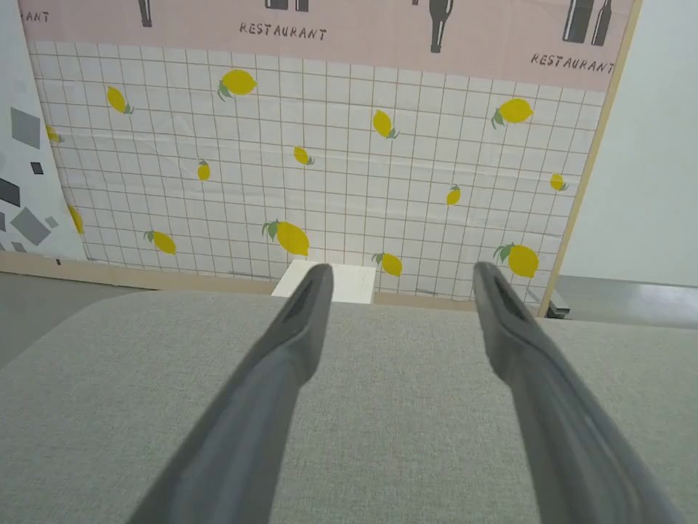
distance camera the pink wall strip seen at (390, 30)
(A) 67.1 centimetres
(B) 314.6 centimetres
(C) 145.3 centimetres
A
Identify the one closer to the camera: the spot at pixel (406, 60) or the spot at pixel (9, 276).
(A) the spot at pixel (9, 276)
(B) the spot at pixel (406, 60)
B
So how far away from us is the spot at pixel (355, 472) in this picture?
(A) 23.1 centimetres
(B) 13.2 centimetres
A
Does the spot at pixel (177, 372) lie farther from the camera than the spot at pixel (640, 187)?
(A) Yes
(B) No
B
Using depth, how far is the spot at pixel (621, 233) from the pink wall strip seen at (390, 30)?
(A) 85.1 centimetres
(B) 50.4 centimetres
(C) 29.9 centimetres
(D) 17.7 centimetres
A
